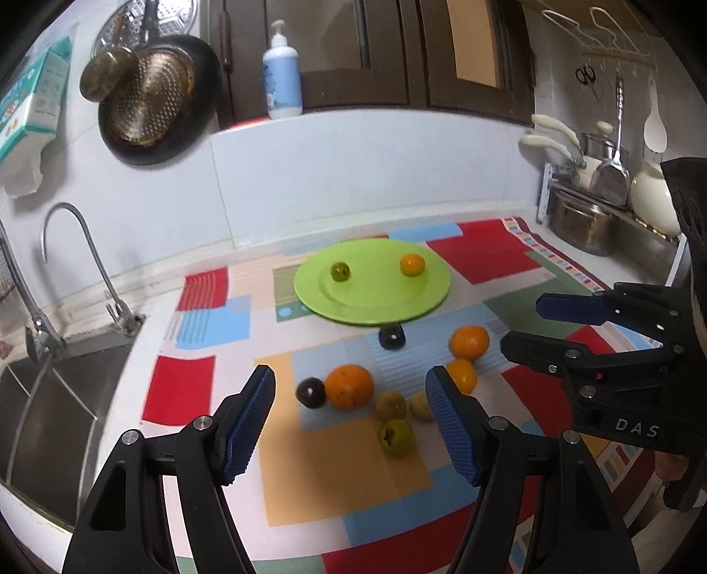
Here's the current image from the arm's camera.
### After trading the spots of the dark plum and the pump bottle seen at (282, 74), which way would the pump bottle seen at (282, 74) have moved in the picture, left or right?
right

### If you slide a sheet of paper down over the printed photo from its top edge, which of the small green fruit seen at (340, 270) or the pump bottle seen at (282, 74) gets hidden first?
the pump bottle

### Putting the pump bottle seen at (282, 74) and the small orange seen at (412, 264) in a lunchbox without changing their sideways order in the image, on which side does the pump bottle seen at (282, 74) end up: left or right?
left

